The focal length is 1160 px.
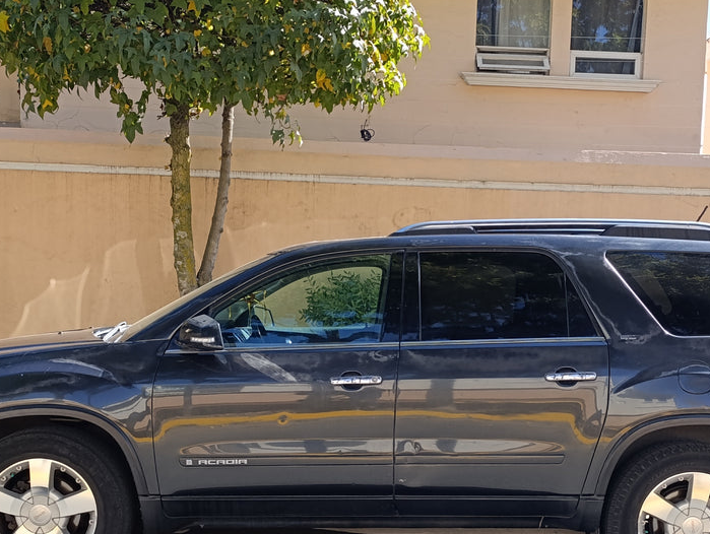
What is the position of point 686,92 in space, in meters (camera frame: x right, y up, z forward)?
(3.84, 2.01, 13.49)

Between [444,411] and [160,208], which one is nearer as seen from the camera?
[444,411]

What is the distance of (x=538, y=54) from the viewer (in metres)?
13.6

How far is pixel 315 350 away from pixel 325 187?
4868 mm

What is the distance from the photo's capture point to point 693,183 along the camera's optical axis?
10.2 metres

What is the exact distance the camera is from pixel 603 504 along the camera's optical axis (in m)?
5.55

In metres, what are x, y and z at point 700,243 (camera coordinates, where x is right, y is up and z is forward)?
(1.76, 0.12, 5.87)

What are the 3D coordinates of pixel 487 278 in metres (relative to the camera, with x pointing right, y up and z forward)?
(0.66, -0.06, 5.81)

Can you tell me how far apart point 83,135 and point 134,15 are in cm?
244

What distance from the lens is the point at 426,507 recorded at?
18.2 ft

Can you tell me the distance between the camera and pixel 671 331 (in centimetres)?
565

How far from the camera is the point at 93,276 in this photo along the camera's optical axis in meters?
10.5

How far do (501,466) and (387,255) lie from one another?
47.3 inches

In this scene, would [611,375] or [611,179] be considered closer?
[611,375]

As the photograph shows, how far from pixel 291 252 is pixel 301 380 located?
69cm

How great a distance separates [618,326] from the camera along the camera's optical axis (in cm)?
563

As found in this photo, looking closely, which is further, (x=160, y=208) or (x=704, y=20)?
(x=704, y=20)

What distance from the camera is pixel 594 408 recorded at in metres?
5.49

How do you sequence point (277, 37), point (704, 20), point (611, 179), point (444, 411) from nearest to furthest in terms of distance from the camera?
point (444, 411) → point (277, 37) → point (611, 179) → point (704, 20)

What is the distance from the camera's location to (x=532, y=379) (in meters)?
5.52

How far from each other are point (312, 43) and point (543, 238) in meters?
3.17

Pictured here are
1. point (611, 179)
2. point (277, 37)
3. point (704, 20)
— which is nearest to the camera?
point (277, 37)

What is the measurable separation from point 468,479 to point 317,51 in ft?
13.0
